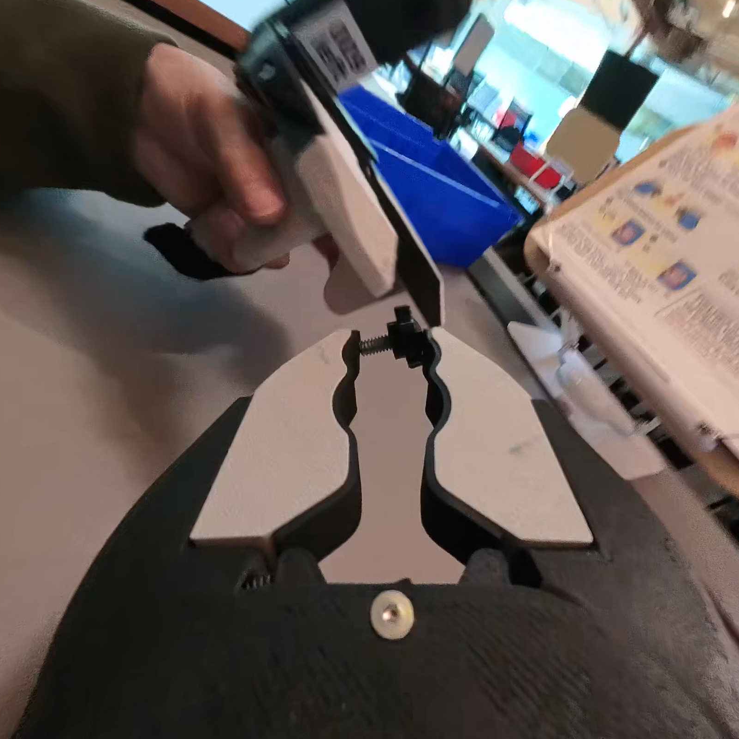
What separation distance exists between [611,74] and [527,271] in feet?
2.863

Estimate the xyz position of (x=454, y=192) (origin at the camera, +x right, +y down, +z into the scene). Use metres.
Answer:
(0.094, -0.193, 0.386)

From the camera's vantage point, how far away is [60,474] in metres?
0.154

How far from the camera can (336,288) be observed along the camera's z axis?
0.656 feet

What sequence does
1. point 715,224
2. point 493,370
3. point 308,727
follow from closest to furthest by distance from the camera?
1. point 308,727
2. point 493,370
3. point 715,224

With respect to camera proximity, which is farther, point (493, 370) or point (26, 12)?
point (26, 12)

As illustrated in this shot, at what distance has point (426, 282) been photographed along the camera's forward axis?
0.164 m

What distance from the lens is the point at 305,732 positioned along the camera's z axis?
4.3 cm

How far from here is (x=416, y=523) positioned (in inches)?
8.72

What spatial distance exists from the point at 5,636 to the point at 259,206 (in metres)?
0.156

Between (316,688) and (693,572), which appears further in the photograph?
(693,572)

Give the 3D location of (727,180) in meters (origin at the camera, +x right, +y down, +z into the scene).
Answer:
(0.346, -0.184, 0.327)

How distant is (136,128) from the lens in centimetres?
17.9

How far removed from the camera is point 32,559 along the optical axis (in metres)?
0.136

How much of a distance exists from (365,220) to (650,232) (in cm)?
37.1

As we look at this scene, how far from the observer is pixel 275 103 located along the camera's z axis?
130mm

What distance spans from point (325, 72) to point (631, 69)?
6.466 ft

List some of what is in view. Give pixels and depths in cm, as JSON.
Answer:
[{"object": "small black knob screw", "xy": [406, 342], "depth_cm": 12.9}, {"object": "grey table", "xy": [44, 392], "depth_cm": 16.9}, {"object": "printed instruction sheet", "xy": [715, 248], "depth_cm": 31.6}]
